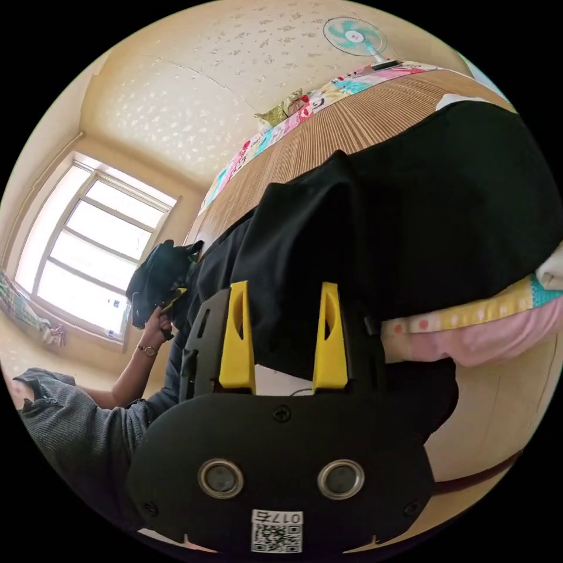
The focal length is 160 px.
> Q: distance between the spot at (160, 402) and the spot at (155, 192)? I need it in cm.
239.9 cm.
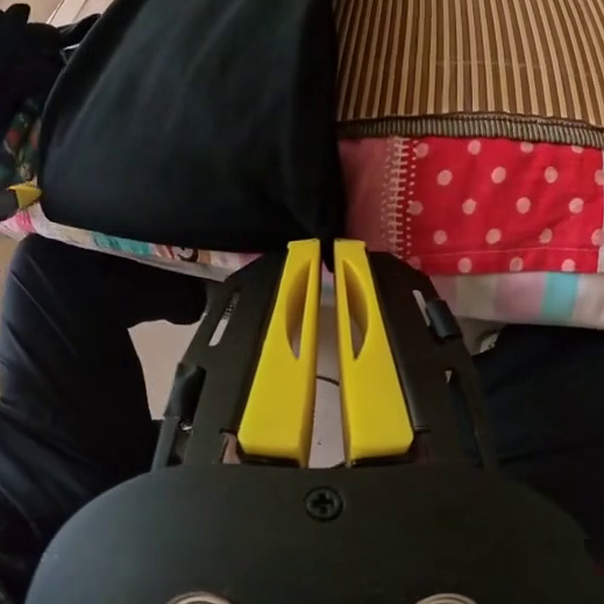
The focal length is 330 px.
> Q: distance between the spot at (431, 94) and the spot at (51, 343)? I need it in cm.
55.6 cm.
